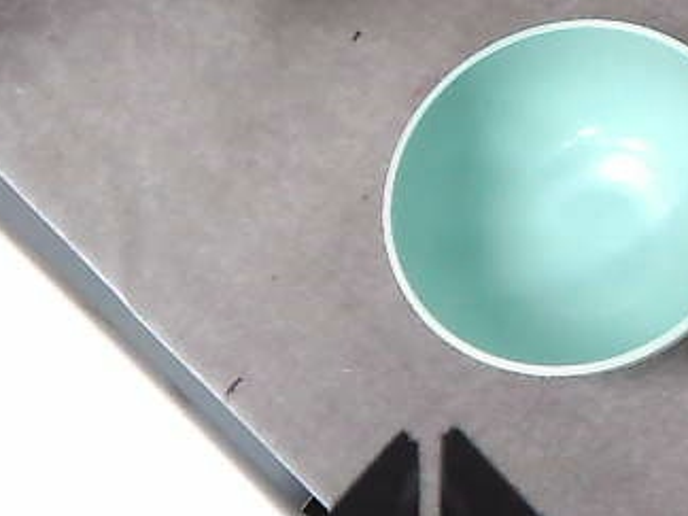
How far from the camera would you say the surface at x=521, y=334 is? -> It's roughly 0.320 m from the lens.
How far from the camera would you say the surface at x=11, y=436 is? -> It's roughly 0.423 m from the lens.
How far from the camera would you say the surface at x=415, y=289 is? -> It's roughly 0.320 m from the lens.
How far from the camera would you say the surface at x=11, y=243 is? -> It's roughly 0.459 m from the lens.
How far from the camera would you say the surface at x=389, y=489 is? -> It's roughly 0.104 m from the lens.
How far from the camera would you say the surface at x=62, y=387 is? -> It's roughly 0.421 m from the lens.
